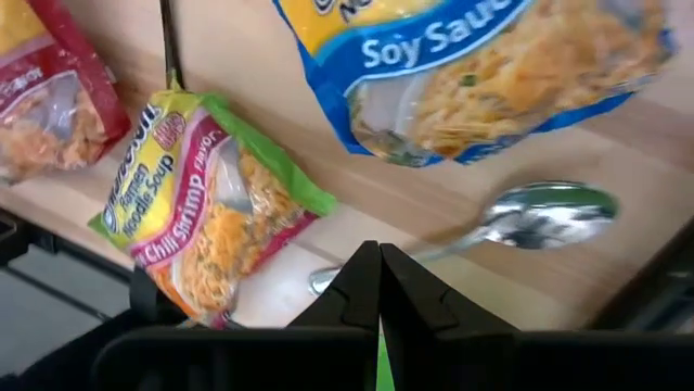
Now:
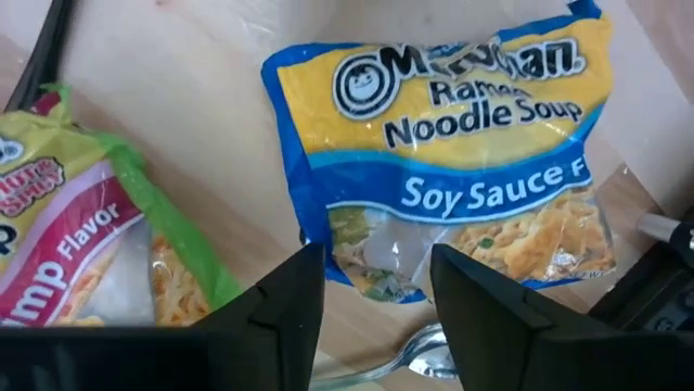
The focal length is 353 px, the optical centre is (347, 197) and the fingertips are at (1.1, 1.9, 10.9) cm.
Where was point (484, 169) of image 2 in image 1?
[432, 8]
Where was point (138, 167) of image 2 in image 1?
[224, 107]
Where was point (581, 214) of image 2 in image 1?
[579, 10]
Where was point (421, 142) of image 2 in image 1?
[364, 8]
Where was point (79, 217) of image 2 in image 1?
[197, 144]
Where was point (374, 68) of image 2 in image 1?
out of view
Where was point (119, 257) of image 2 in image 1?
[220, 164]
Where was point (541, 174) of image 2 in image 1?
out of view
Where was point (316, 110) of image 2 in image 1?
[307, 20]
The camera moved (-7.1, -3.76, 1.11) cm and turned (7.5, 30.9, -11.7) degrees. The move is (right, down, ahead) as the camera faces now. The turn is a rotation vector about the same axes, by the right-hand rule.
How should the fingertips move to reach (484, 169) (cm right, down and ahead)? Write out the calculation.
Match in image 1: (432, 8)
Lens distortion: small
With the camera's turn undone = (432, 8) rotated by (-7.5, -30.9, 11.7) degrees = (269, 66)
Shift in x = 269 − 484 = -215 px
Pixels from centre = 269 − 347 = -78 px
Depth = (focal length × move right − pixels from centre × move ahead) / shift = (353 × (-7.1) − (-78) × 1.11) / (-215) = (-2506.3 − (-86.58)) / (-215) = -2419.72 / (-215) = 11.3 cm
Right of the camera = (x − centre x) × depth / focal length = (484 − 347) × 11.3 / 353 = 4.4 cm
Down from the camera = (y − centre y) × depth / focal length = (169 − 197) × 11.3 / 353 = -0.9 cm
Offset = (right, down, depth) − fingertips = (4.4, -0.9, 11.3) − (1.1, 1.9, 10.9) = (3.3, -2.8, 0.4) cm
Between the fingers? no
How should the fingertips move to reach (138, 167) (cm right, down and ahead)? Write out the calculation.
Match in image 1: (224, 107)
Lens distortion: small
With the camera's turn undone = (224, 107) rotated by (-7.5, -30.9, 11.7) degrees = (-31, 72)
Shift in x = -31 − 138 = -169 px
Pixels from centre = -31 − 347 = -378 px
Depth = (focal length × move right − pixels from centre × move ahead) / shift = (353 × (-7.1) − (-378) × 1.11) / (-169) = (-2506.3 − (-419.58)) / (-169) = -2086.72 / (-169) = 12.3 cm
Right of the camera = (x − centre x) × depth / focal length = (138 − 347) × 12.3 / 353 = -7.3 cm
Down from the camera = (y − centre y) × depth / focal length = (167 − 197) × 12.3 / 353 = -1.0 cm
Offset = (right, down, depth) − fingertips = (-7.3, -1.0, 12.3) − (1.1, 1.9, 10.9) = (-8.4, -2.9, 1.4) cm
Between the fingers? no
